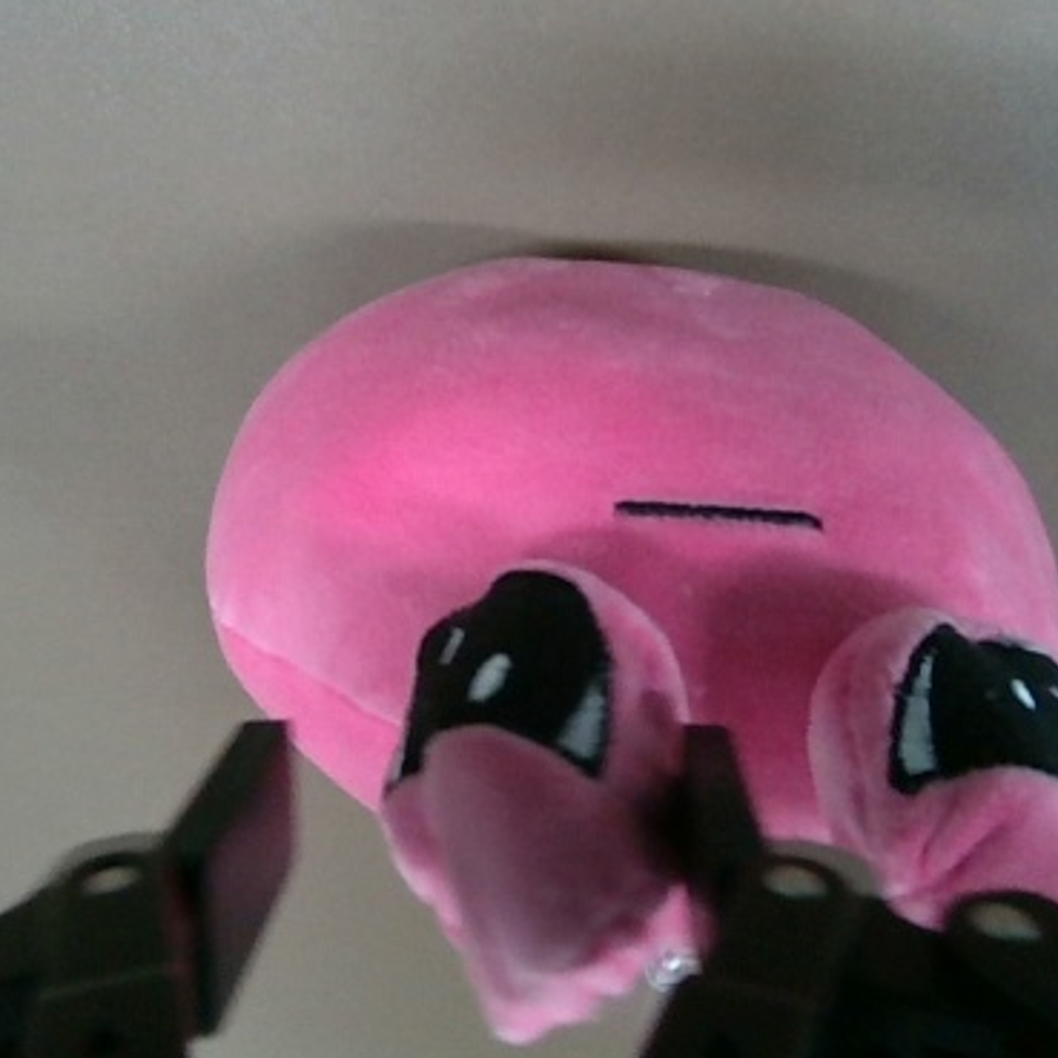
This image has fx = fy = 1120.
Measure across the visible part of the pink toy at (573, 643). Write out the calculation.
Actual span ≈ 15.9 cm
Edge pixels: (244, 683), (1055, 585)
Span in the image = sqrt((1055 - 244)^2 + (683 - 585)^2) = 817 px
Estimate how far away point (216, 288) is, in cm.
29.9
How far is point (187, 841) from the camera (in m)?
0.12
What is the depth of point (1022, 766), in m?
0.14
